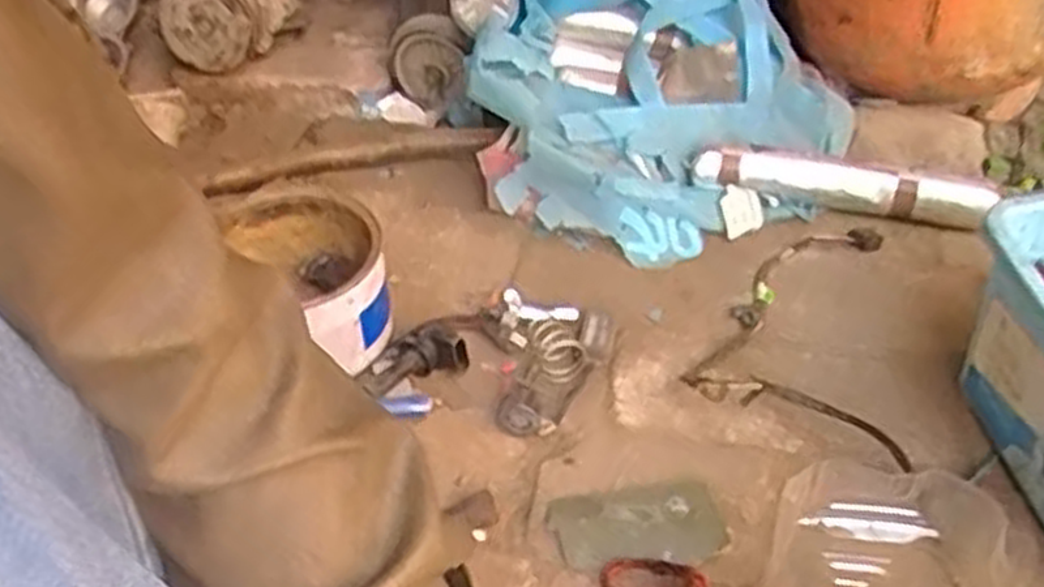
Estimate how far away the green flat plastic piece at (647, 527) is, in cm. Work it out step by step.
Opposite edges: (549, 533), (725, 521)
Physical size ≈ 12.2 cm
Size in pixels = sqrt((725 - 549)^2 + (533 - 521)^2) = 176 px
Focal length ≈ 1010 px
Distance from the camera = focal length * physical size / size in pixels = 1010 * 12.2 / 176 = 70.0 cm
